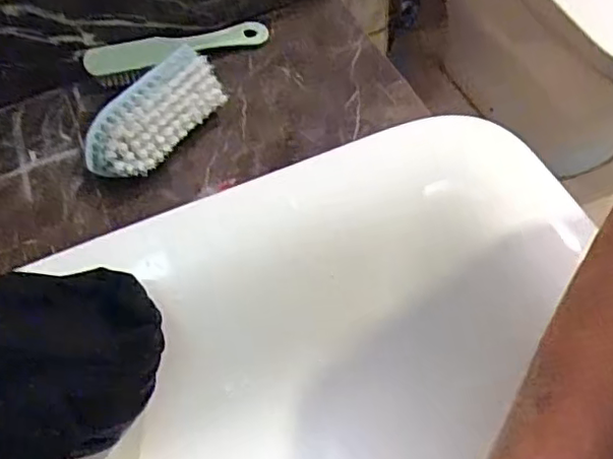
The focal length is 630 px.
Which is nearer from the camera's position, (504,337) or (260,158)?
(504,337)

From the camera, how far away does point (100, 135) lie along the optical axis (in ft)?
1.568

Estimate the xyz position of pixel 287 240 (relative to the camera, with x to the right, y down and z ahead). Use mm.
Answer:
(-11, 6, 369)

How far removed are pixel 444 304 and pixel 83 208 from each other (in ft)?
0.971

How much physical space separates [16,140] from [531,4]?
3.319ft

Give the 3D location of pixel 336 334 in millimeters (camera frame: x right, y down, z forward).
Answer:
(18, 62, 372)

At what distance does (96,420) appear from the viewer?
0.304 m

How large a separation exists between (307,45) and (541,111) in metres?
0.978

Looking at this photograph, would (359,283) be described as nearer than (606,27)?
Yes

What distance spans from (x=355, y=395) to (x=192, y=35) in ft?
1.225

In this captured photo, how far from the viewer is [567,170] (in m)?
1.276

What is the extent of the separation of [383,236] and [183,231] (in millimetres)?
117

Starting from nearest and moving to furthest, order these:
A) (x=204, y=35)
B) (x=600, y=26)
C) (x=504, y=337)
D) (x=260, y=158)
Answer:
(x=504, y=337)
(x=260, y=158)
(x=204, y=35)
(x=600, y=26)

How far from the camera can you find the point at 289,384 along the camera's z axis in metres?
0.375

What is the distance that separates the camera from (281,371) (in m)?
0.373

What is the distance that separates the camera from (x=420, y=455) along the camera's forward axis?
1.225 feet

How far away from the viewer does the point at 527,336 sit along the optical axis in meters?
0.357

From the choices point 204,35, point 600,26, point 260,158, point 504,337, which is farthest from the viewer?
point 600,26

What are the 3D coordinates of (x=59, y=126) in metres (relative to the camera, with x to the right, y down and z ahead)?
(-0.219, -0.092, 0.561)

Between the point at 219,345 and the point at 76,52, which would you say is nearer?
the point at 219,345

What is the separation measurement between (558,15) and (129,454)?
1.212m

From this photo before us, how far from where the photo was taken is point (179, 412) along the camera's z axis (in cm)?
36.4

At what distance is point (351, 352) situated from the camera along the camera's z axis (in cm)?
37.4
